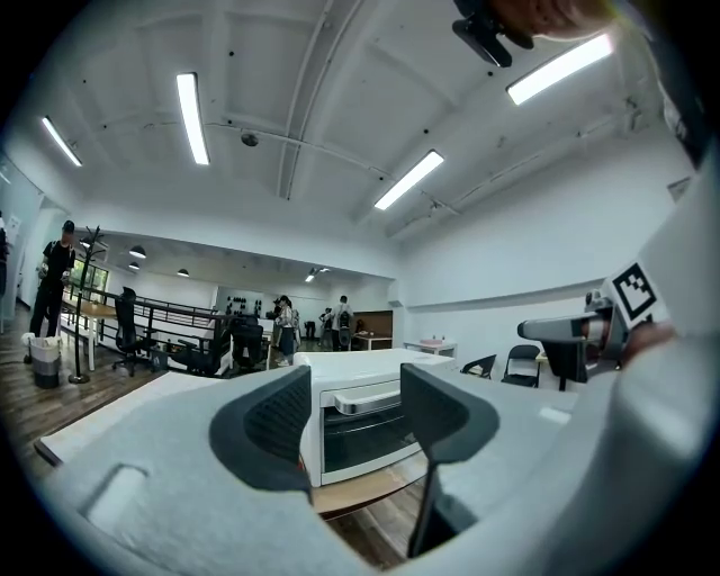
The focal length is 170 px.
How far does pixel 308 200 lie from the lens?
10.596ft

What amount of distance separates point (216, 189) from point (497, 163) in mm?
4733

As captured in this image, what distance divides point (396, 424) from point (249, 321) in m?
2.471

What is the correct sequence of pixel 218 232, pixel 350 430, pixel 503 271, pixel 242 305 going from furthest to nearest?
pixel 242 305 → pixel 218 232 → pixel 503 271 → pixel 350 430

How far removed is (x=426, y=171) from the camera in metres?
1.705

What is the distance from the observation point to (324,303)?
16.465 ft

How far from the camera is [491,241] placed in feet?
7.297

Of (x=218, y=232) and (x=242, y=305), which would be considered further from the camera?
(x=242, y=305)

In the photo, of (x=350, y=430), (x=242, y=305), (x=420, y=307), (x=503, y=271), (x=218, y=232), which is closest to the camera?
(x=350, y=430)

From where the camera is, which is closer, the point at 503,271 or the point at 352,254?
the point at 503,271

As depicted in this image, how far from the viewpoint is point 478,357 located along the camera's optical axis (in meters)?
2.244

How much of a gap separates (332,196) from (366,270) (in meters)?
1.667

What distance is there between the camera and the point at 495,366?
6.481 feet

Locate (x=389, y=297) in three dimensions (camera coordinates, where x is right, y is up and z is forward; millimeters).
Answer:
(751, -338, 4027)

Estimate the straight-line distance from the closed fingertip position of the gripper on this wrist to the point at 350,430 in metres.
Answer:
0.312

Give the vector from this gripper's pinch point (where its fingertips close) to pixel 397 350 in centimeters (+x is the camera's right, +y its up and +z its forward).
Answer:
(13.4, -19.0, 47.3)

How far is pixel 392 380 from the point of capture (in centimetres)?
32.8

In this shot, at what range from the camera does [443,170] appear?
2102 millimetres

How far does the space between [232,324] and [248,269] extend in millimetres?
2656

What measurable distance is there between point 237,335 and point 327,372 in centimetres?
255.0

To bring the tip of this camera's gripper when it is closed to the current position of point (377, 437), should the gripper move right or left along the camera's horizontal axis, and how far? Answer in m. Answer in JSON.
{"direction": "right", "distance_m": 0.036}

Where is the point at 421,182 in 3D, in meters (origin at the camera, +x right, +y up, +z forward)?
(1.011, 1.628, 2.412)

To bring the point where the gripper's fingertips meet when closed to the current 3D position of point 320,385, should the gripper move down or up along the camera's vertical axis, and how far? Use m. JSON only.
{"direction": "down", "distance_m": 0.121}

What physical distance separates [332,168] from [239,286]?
3653 mm

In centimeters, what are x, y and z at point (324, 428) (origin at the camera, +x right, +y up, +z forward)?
(-6.5, -27.7, 26.3)

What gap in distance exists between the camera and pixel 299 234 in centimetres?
307.4

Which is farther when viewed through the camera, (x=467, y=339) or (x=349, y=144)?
(x=467, y=339)
